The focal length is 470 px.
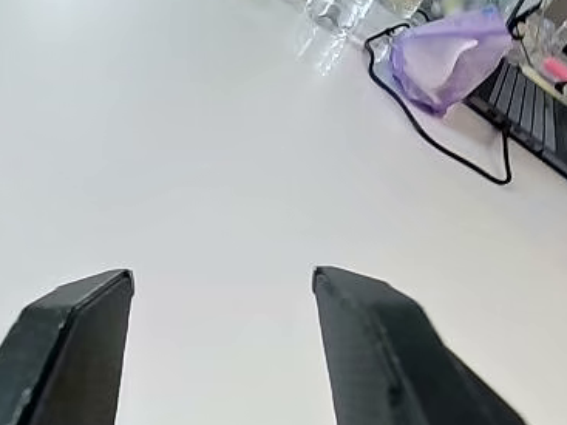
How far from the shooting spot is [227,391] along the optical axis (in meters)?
0.175

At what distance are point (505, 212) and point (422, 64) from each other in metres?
0.169

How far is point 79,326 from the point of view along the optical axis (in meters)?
0.068

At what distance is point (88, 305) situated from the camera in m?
0.073

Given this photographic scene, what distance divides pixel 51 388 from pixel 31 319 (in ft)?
0.053

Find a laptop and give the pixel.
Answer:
[556, 130]

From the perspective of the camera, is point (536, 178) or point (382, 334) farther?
point (536, 178)

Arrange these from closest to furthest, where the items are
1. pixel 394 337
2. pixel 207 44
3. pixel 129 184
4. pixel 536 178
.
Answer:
1. pixel 394 337
2. pixel 129 184
3. pixel 207 44
4. pixel 536 178

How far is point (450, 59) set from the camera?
48.8 centimetres

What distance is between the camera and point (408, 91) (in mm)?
507

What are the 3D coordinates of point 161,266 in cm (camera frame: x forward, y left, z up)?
(20.1, 5.4, -2.4)

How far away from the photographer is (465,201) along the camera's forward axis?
40.8cm

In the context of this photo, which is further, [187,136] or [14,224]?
[187,136]

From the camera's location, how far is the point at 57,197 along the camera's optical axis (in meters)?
0.200

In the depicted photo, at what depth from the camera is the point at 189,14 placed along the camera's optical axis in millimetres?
401

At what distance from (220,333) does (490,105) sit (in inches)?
20.15

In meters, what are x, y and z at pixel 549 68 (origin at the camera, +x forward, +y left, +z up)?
(0.944, -0.480, 0.259)

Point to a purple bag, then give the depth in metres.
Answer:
[442,64], 0.491 metres

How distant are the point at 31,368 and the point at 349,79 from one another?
45.2 cm
